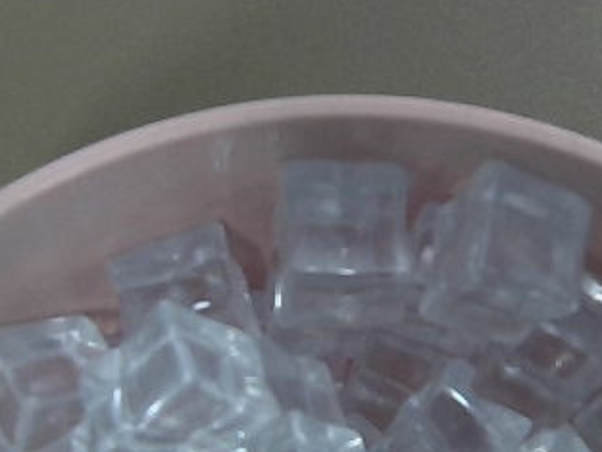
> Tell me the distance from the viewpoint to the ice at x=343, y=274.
15.9 cm.
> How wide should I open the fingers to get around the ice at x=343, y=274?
2.3 cm.
